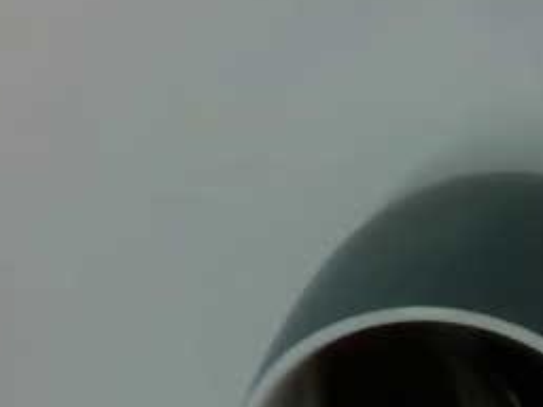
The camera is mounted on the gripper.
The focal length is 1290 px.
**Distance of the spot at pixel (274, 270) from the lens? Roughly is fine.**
Estimated at 12 inches.

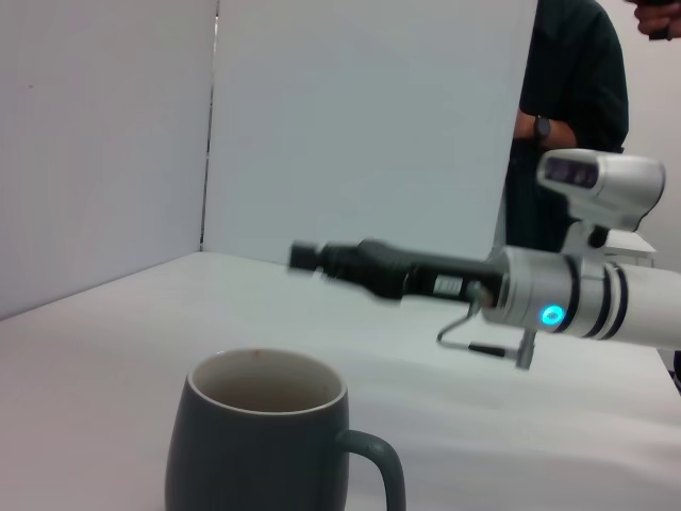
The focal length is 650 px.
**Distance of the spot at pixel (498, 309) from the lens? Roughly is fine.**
Estimated at 17 inches.

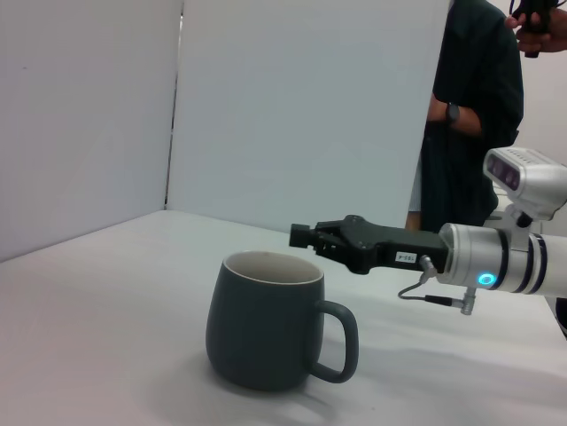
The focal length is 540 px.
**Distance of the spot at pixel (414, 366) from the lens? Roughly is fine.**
Estimated at 19 inches.

